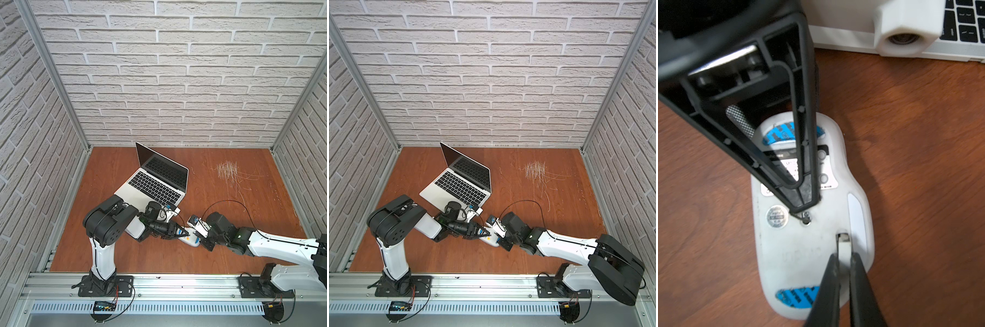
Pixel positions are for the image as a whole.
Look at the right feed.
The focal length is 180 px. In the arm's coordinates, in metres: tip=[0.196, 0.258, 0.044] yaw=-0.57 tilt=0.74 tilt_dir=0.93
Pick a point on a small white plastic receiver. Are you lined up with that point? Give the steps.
Small white plastic receiver: pixel (843, 246)
Where the gripper would land if lowered vertically: (848, 265)
Offset right in the picture: about -0.004 m
Offset up in the picture: about 0.009 m
Picture right, in the arm's axes = (cos(yaw), sin(yaw)) = (cos(-0.57), sin(-0.57)) = (0.842, -0.540)
Picture up, in the arm's axes = (-sin(yaw), cos(yaw)) = (0.540, 0.842)
Move = offset right * picture right + offset up * picture up = -0.004 * (0.842, -0.540) + 0.009 * (0.540, 0.842) = (0.001, 0.010) m
Target = tip + move = (0.196, 0.258) + (0.001, 0.010) = (0.197, 0.268) m
Distance to move = sqrt(0.001^2 + 0.010^2) = 0.010 m
Lined up (within 0.02 m)? 0.010 < 0.02, so yes
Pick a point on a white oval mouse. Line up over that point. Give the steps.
White oval mouse: pixel (797, 254)
Where the gripper would land if lowered vertically: (848, 265)
Offset right in the picture: about -0.027 m
Offset up in the picture: about 0.005 m
Picture right, in the arm's axes = (cos(yaw), sin(yaw)) = (cos(-0.57), sin(-0.57)) = (0.842, -0.540)
Picture up, in the arm's axes = (-sin(yaw), cos(yaw)) = (0.540, 0.842)
Move = offset right * picture right + offset up * picture up = -0.027 * (0.842, -0.540) + 0.005 * (0.540, 0.842) = (-0.020, 0.019) m
Target = tip + move = (0.196, 0.258) + (-0.020, 0.019) = (0.176, 0.277) m
Distance to move = sqrt((-0.020)^2 + 0.019^2) = 0.028 m
Lined up before the move (within 0.02 m)? 0.028 >= 0.02, so no
